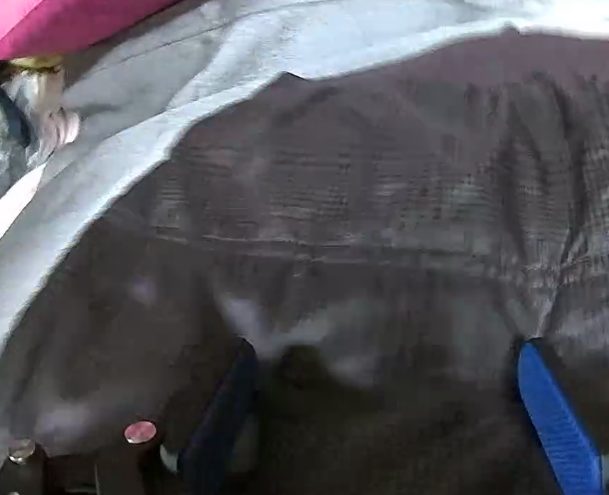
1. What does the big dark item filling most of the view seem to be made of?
It seems to be made of woven fabric.
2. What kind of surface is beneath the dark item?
A light grey sheet-like surface
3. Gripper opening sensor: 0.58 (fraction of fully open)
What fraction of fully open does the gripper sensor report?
0.58 of fully open
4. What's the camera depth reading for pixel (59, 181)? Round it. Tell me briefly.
About 33 centimeters from the camera.
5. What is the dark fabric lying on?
The light grey sheet
